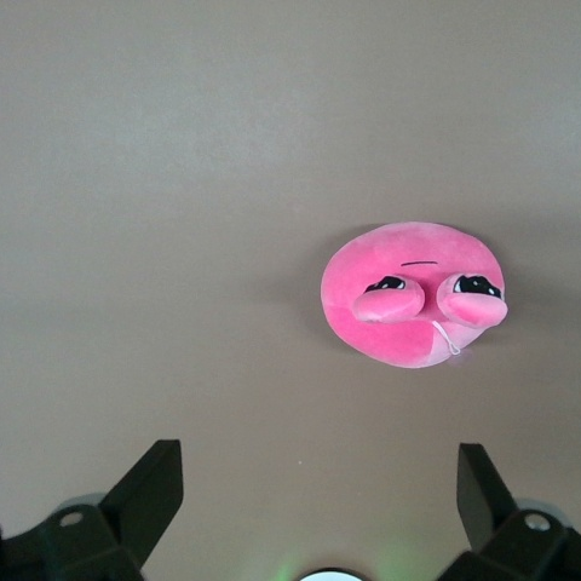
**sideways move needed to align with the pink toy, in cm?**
right: 6.1

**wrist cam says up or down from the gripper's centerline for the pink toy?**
up

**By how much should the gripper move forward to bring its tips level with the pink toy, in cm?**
22.7

